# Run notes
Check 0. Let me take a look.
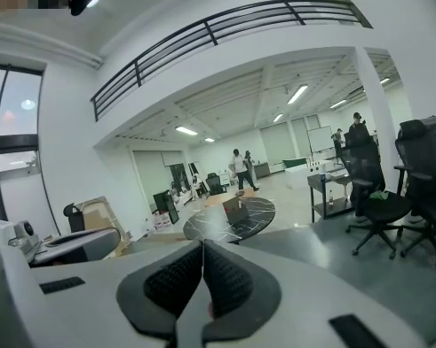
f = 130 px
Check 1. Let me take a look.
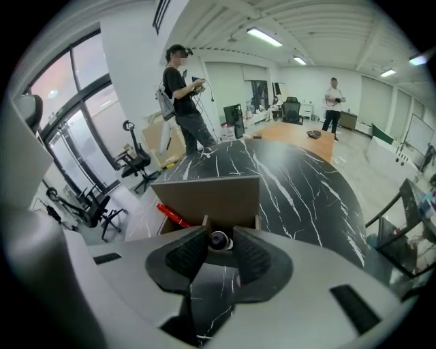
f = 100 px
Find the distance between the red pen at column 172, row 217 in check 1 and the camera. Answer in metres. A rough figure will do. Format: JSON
{"value_m": 0.2}
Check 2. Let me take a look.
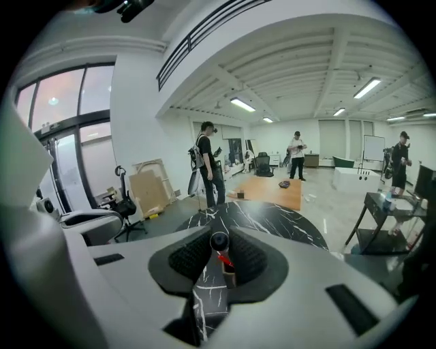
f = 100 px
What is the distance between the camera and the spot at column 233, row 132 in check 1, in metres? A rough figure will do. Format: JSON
{"value_m": 3.1}
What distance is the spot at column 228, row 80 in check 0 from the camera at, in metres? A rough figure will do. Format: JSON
{"value_m": 2.4}
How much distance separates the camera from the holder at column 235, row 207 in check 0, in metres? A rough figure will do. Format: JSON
{"value_m": 1.0}
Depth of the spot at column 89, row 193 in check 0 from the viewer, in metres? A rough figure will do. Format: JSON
{"value_m": 2.2}
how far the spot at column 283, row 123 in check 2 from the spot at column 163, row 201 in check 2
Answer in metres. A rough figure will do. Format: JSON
{"value_m": 6.3}
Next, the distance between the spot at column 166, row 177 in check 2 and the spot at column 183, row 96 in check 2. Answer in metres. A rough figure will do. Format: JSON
{"value_m": 2.3}
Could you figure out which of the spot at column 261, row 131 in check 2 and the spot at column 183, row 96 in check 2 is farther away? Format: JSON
{"value": "spot at column 261, row 131 in check 2"}
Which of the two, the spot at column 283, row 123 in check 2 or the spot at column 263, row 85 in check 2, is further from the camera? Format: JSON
{"value": "spot at column 283, row 123 in check 2"}
